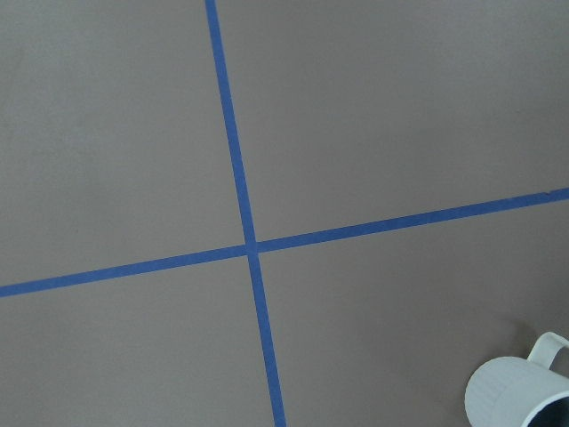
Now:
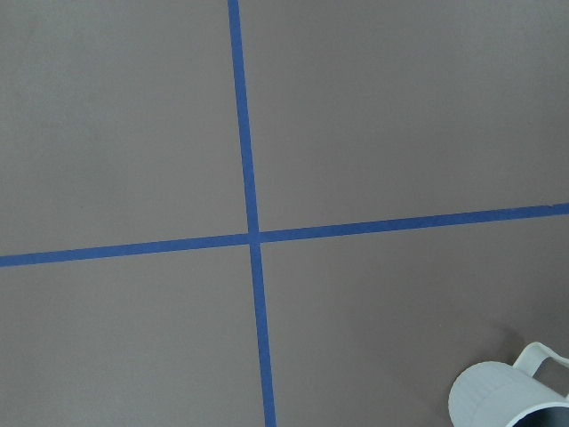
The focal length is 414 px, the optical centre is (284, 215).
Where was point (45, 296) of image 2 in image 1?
[45, 325]
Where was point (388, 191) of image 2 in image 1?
[383, 191]
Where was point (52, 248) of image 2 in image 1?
[48, 276]
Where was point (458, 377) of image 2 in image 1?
[472, 375]
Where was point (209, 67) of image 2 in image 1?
[194, 83]
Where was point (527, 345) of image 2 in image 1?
[540, 336]
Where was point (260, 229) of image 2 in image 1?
[257, 240]
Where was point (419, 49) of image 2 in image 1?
[400, 49]
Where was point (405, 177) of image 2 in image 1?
[399, 175]
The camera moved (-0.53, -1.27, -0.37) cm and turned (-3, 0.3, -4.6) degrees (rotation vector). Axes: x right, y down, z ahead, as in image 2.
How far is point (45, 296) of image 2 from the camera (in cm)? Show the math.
Match in image 1: (45, 325)
Lens distortion: small
Corrected for the turn = (45, 325) rotated by (3, -0.3, 4.6) degrees = (38, 283)
Disparity in y = 283 - 296 = -13 px
Pixels from centre = 283 - 215 = 68 px
Depth = (focal length * move down - pixels from centre * move ahead) / disparity = (414 * (-1.27) - 68 * (-0.37)) / (-13) = (-525.78 - (-25.16)) / (-13) = -500.62 / (-13) = 38.5 cm
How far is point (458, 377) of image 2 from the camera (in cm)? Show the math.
Match in image 1: (472, 375)
Lens distortion: small
Corrected for the turn = (472, 375) rotated by (3, -0.3, 4.6) degrees = (454, 364)
Disparity in y = 364 - 377 = -13 px
Pixels from centre = 364 - 215 = 149 px
Depth = (focal length * move down - pixels from centre * move ahead) / disparity = (414 * (-1.27) - 149 * (-0.37)) / (-13) = (-525.78 - (-55.13)) / (-13) = -470.65 / (-13) = 36.2 cm
